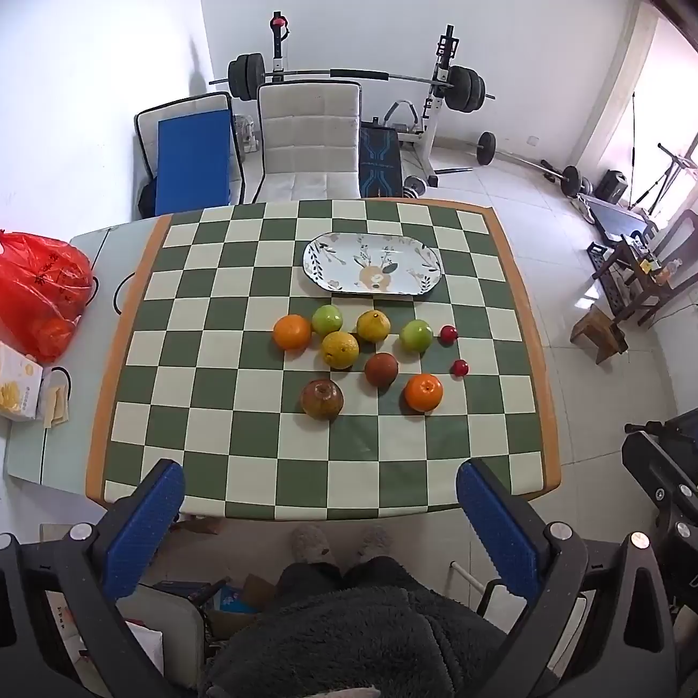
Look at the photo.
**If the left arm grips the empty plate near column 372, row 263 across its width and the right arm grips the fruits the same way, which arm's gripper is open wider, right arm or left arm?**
left arm

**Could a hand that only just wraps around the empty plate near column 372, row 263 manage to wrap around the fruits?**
yes

